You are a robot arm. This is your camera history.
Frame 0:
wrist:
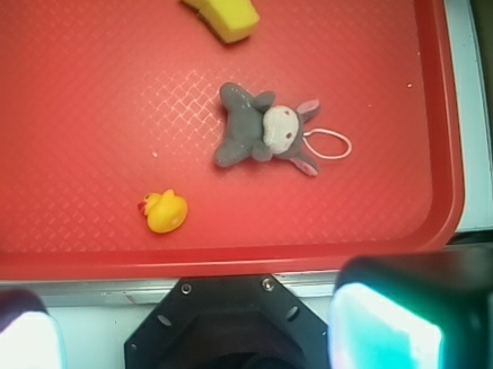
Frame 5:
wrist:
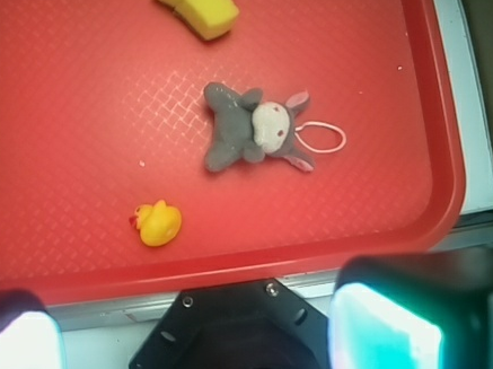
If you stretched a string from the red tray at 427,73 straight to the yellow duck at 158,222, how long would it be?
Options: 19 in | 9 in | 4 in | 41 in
9 in
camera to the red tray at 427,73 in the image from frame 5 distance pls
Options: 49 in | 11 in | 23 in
11 in
